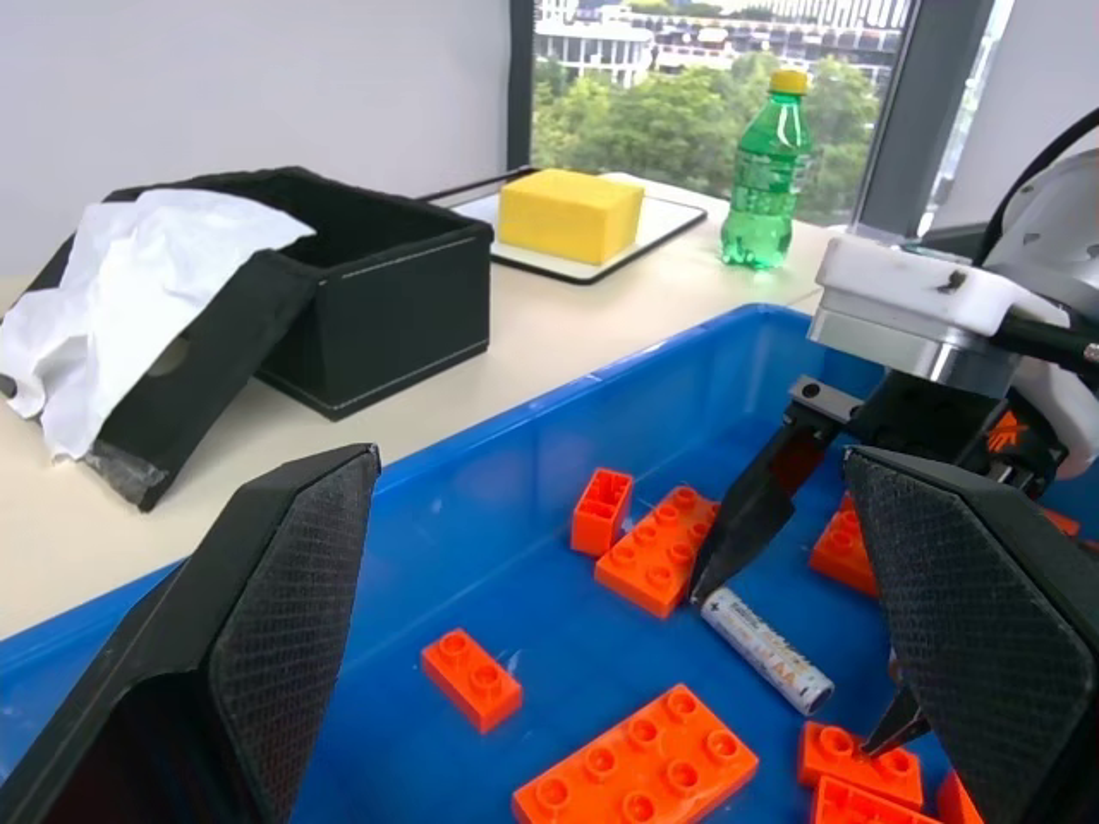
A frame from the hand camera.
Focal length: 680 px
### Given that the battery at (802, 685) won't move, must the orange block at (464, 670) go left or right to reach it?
Right.

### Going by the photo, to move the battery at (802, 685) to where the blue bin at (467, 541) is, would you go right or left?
Left.

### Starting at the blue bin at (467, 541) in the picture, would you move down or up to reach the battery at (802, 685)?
Down.

